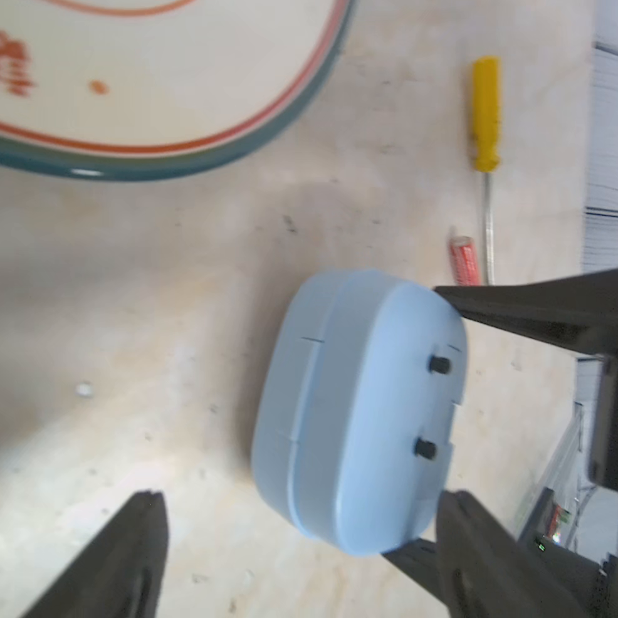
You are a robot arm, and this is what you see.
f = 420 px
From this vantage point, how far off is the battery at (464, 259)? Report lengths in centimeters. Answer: I'd estimate 26.7 cm.
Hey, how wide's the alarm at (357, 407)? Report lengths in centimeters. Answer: Probably around 6.9 cm.
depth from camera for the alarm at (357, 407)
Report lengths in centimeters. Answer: Roughly 12.7 cm from the viewpoint.
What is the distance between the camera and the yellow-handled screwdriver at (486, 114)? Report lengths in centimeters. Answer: Close to 27.0 cm.
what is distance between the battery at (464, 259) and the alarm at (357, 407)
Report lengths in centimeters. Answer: Close to 17.2 cm.
